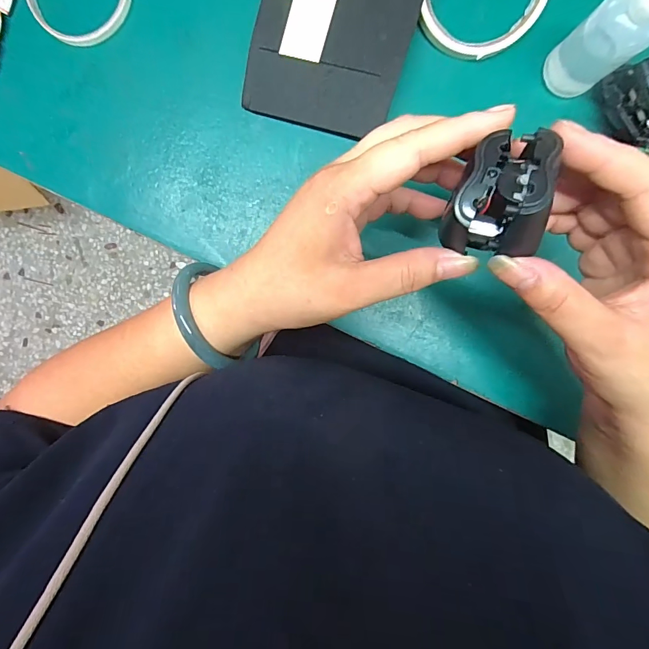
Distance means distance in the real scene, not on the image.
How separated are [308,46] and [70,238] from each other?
100.4 cm

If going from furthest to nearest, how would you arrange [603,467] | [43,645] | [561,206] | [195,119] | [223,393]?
[195,119]
[603,467]
[561,206]
[223,393]
[43,645]

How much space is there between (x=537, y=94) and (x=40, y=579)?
0.396 meters

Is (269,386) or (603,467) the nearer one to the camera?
(269,386)

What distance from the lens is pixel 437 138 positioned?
0.589 feet

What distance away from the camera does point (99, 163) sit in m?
0.311

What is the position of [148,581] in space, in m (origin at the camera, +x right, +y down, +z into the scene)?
(-0.056, 0.080, 0.121)

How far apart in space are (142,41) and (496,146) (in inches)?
11.53

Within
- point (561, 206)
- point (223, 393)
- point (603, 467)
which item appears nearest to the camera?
point (223, 393)

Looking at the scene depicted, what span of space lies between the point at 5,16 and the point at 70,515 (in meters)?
0.386

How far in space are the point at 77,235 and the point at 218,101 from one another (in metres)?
0.921

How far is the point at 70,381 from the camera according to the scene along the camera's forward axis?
233 mm

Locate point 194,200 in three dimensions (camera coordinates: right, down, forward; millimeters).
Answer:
(-107, -101, 314)

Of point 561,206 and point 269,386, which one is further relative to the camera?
point 561,206

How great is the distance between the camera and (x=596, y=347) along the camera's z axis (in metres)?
0.190

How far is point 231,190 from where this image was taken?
0.314m

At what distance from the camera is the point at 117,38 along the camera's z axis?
11.73 inches

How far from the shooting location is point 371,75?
27.8 centimetres

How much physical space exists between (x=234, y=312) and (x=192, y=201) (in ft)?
0.506

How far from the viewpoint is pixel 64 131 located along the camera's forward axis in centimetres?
30.6

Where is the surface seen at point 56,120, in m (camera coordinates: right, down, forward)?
(-0.221, -0.168, 0.304)

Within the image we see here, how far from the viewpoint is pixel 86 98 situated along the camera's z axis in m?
0.304

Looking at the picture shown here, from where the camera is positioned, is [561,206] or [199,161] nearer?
[561,206]
